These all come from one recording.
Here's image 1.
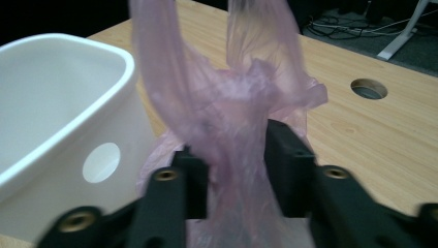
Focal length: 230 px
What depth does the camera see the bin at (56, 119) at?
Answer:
19.9 centimeters
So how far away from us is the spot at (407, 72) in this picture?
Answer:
35.6 centimeters
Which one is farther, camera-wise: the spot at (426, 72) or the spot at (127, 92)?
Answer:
the spot at (426, 72)
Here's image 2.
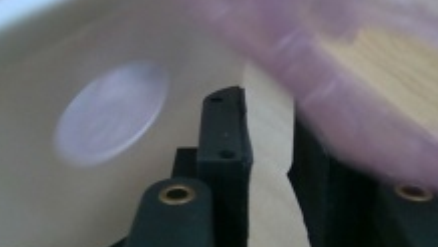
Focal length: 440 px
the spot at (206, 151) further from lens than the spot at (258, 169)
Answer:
no
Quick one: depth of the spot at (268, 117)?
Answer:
23.9 centimeters
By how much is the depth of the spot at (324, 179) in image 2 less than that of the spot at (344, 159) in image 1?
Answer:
18.4 centimeters
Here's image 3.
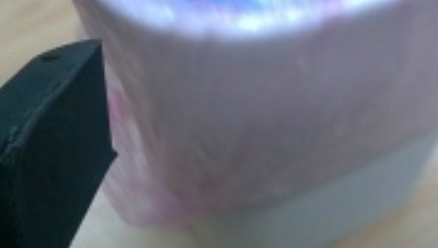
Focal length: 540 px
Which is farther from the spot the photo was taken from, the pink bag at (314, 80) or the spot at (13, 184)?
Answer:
the pink bag at (314, 80)
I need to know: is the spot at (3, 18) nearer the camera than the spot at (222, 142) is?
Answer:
no
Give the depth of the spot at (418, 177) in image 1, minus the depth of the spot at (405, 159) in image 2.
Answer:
16.6 centimeters
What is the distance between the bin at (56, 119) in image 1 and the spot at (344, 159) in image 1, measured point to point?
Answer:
30.3 centimeters
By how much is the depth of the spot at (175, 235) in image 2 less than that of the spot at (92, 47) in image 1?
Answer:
9.7 centimeters
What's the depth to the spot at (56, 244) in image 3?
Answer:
8.1 centimeters
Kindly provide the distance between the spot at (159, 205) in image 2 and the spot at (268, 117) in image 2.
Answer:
17.6 centimeters
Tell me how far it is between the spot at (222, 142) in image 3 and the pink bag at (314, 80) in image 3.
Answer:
2.9 centimeters
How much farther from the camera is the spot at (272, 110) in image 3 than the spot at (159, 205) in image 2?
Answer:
5.4 centimeters
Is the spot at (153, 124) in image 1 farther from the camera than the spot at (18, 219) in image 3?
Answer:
yes
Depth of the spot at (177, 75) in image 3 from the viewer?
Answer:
11.1 centimeters
